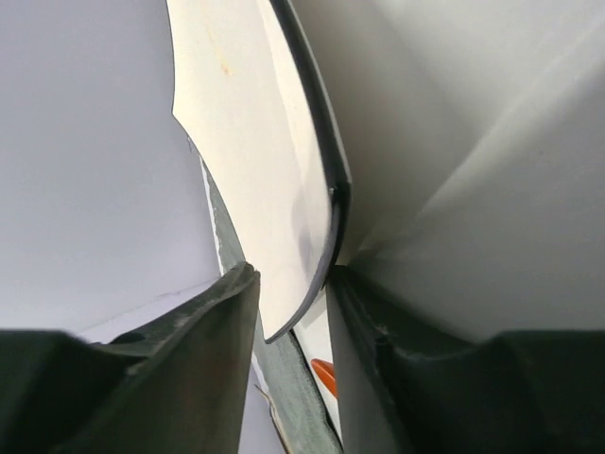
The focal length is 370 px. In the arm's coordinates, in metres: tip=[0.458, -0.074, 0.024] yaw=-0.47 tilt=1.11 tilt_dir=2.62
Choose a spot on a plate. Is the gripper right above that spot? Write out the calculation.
Plate: at (247, 142)
Where the gripper would land: (330, 256)
Offset right in the image ≈ -0.053 m
Offset up in the image ≈ 0.027 m
Image right, in the arm's axes = (cos(yaw), sin(yaw)) = (cos(-0.47), sin(-0.47)) = (0.892, -0.453)
Image up, in the arm's axes = (-sin(yaw), cos(yaw)) = (0.453, 0.892)
Move = offset right · image right + offset up · image up = -0.053 · (0.892, -0.453) + 0.027 · (0.453, 0.892) = (-0.035, 0.048) m
New position = tip + move = (0.458, -0.074) + (-0.035, 0.048) = (0.423, -0.026) m
Length of the move = √((-0.035)² + 0.048²) = 0.059 m
Lined up (within 0.02 m)? 0.059 ≥ 0.02, so no
